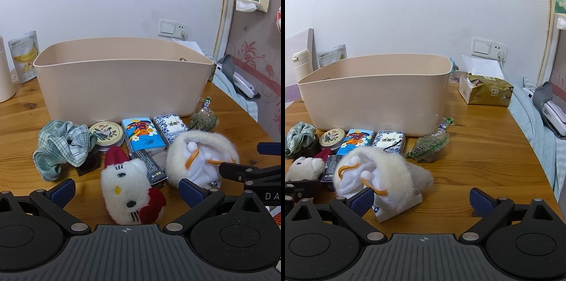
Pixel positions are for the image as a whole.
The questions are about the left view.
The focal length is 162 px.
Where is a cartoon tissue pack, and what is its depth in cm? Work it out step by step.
Location: (141, 134)
Edges: (125, 135), (157, 131)
Span in pixels = sqrt((157 - 125)**2 + (135 - 131)**2) = 32 px
Actual span ~ 4.9 cm
Distance = focal length * actual span / span in pixels = 162 * 4.9 / 32 = 24.8 cm
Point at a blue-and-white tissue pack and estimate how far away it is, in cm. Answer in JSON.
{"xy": [171, 127], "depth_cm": 24.3}
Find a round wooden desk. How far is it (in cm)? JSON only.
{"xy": [8, 138], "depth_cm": 23.9}
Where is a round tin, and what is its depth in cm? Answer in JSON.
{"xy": [107, 134], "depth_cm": 22.7}
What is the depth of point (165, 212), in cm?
17.0
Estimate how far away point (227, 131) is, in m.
0.285
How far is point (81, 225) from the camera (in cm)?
6.2
